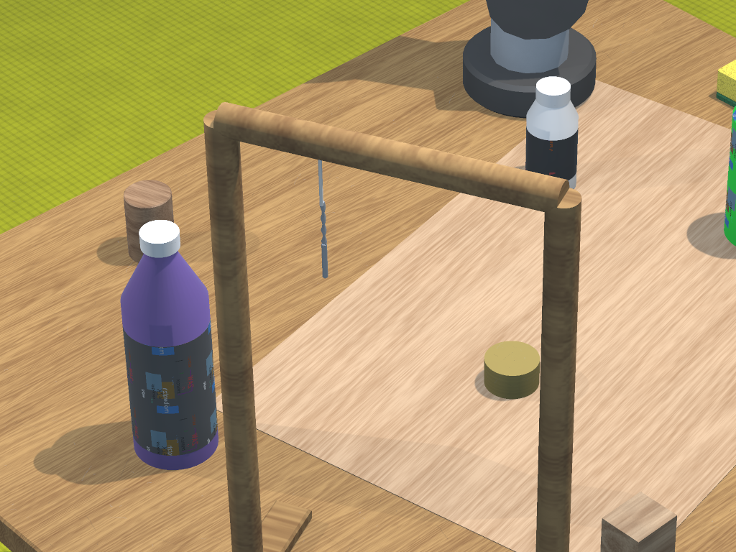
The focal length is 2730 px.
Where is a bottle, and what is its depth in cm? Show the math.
Location: (553, 131)
Edges: (526, 131), (577, 133)
Span in pixels = sqrt((577 - 526)**2 + (133 - 131)**2) = 51 px
Physical span ~ 4.4 cm
Depth = focal length * physical span / span in pixels = 2730 * 4.4 / 51 = 235.5 cm
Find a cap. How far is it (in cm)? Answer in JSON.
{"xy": [512, 369], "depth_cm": 217.6}
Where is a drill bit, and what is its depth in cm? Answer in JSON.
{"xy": [324, 243], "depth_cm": 180.0}
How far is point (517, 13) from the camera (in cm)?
244.2
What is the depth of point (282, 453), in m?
2.138
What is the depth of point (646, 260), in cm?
232.8
